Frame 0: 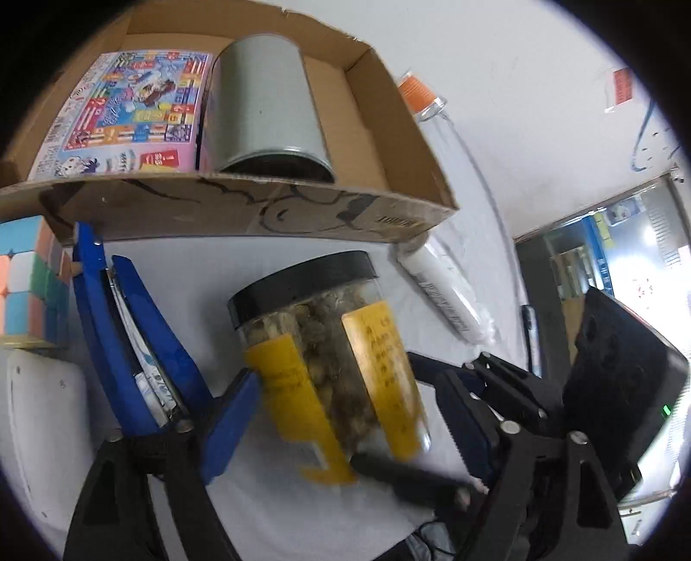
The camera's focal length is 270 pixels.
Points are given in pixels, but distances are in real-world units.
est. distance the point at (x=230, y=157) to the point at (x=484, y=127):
92.5 cm.
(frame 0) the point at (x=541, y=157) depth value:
83.4 cm.
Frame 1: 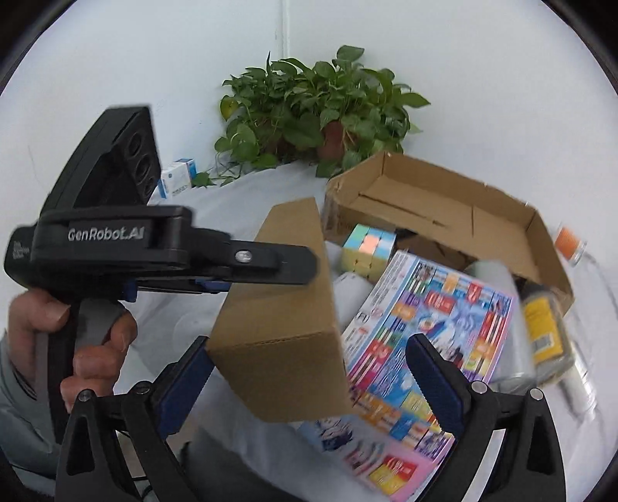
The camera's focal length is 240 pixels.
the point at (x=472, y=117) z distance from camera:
45.5 cm.
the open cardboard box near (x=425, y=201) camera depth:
47.0 cm.
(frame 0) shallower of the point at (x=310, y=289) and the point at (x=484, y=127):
The point at (x=310, y=289).
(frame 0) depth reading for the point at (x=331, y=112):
26.6 cm.
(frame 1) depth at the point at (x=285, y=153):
66.0 cm.
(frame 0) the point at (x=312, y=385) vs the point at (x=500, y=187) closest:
The point at (x=312, y=385).
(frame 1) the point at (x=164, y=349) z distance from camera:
20.3 cm.
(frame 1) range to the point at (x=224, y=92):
54.9 cm.
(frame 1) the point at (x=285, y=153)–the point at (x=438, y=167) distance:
44.0 cm.
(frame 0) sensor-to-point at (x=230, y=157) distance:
10.3 cm.
